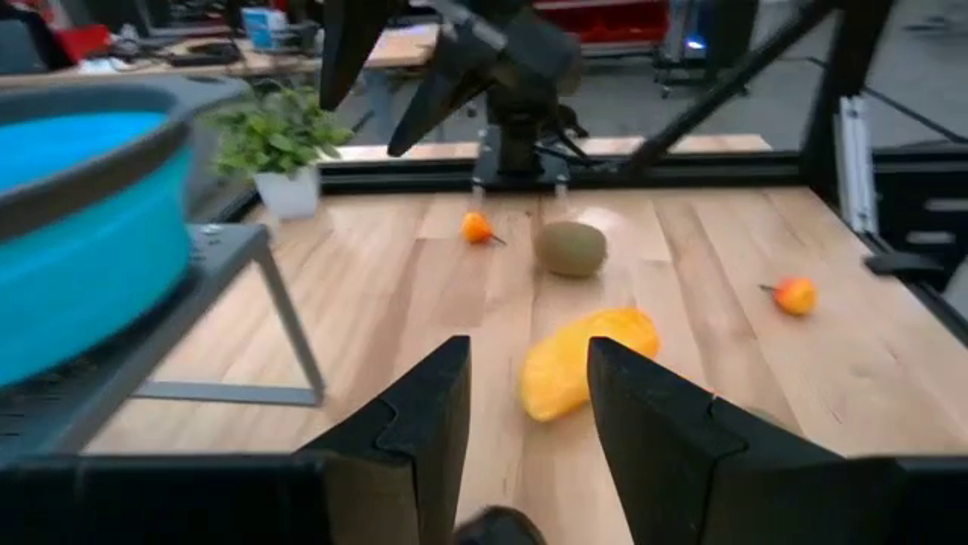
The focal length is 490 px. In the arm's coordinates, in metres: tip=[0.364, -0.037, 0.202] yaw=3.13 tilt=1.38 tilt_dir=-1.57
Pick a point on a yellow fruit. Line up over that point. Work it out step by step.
Yellow fruit: at (555, 362)
Where the gripper would land: below the image
Error right in the image ≈ 0.029 m
Error up in the image ≈ 0.177 m
Image right, in the arm's axes = (cos(yaw), sin(yaw)) = (cos(3.13), sin(3.13)) = (-1.000, 0.012)
Image up, in the arm's axes = (-sin(yaw), cos(yaw)) = (-0.012, -1.000)
Move = error right × image right + error up × image up = 0.029 × (-1.000, 0.012) + 0.177 × (-0.012, -1.000) = (-0.031, -0.177) m
New position = tip + move = (0.364, -0.037) + (-0.031, -0.177) = (0.333, -0.214) m
Distance to move = √((-0.031)² + (-0.177)²) = 0.180 m
Lined up before moving (within 0.02 m)? 0.180 ≥ 0.02, so no
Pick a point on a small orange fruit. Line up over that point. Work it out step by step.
Small orange fruit: at (475, 226)
Where the gripper would land: below the image
Error right in the image ≈ -0.033 m
Error up in the image ≈ 0.413 m
Image right, in the arm's axes = (cos(yaw), sin(yaw)) = (cos(3.13), sin(3.13)) = (-1.000, 0.012)
Image up, in the arm's axes = (-sin(yaw), cos(yaw)) = (-0.012, -1.000)
Move = error right × image right + error up × image up = -0.033 × (-1.000, 0.012) + 0.413 × (-0.012, -1.000) = (0.028, -0.413) m
New position = tip + move = (0.364, -0.037) + (0.028, -0.413) = (0.392, -0.450) m
Distance to move = √(0.028² + (-0.413)²) = 0.414 m
Lined up before moving (within 0.02 m)? 0.414 ≥ 0.02, so no
